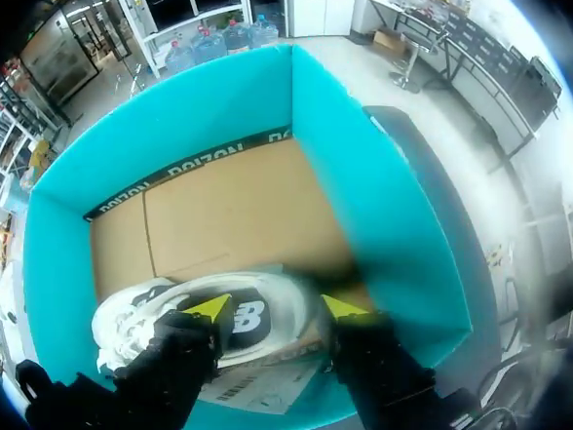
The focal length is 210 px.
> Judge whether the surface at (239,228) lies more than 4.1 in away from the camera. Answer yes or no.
Yes
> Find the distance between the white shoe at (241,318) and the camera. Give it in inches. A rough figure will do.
7 in
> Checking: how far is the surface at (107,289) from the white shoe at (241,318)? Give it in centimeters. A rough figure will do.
24 cm
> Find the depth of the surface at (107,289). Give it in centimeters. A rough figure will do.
21 cm
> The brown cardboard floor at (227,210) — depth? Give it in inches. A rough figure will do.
10 in
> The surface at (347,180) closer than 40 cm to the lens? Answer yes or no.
Yes
